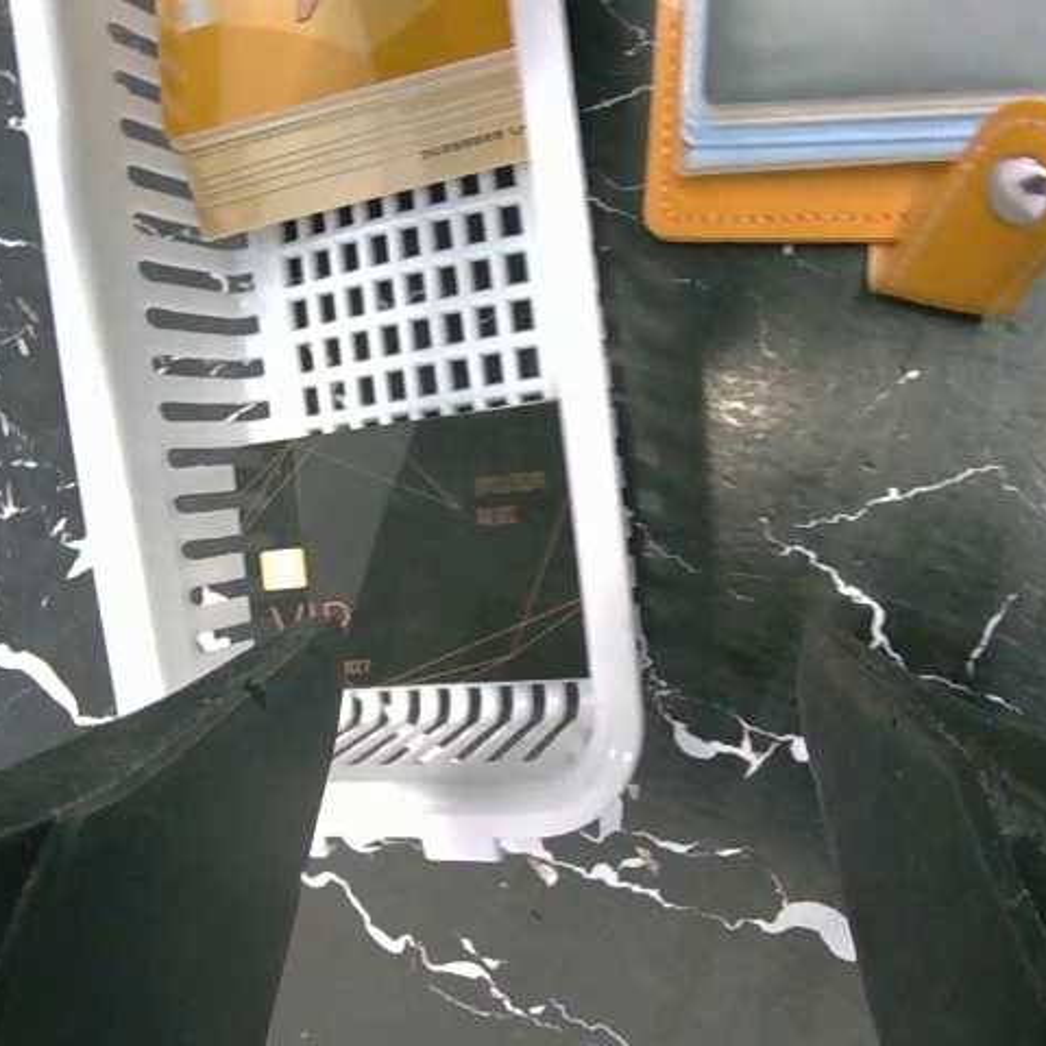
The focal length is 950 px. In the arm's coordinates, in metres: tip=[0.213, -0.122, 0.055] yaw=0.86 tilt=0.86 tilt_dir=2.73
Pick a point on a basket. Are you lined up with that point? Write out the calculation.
Basket: at (478, 768)
Going straight down, the gripper lands at: (571, 640)
Gap right in the picture ≈ -0.022 m
Gap up in the picture ≈ -0.027 m
Picture right, in the arm's axes = (cos(yaw), sin(yaw)) = (cos(0.86), sin(0.86)) = (0.652, 0.758)
Picture up, in the arm's axes = (-sin(yaw), cos(yaw)) = (-0.758, 0.652)
Move = gap right · picture right + gap up · picture up = -0.022 · (0.652, 0.758) + (-0.027) · (-0.758, 0.652) = (0.006, -0.034) m
Target = tip + move = (0.213, -0.122) + (0.006, -0.034) = (0.219, -0.156) m
Length of the move = √(0.006² + (-0.034)²) = 0.035 m
Lined up (within 0.02 m)? 0.035 ≥ 0.02, so no
